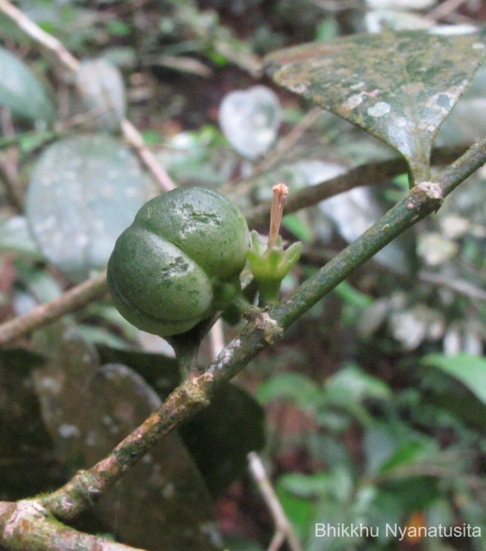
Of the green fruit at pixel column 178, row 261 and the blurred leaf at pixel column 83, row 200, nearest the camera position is the green fruit.
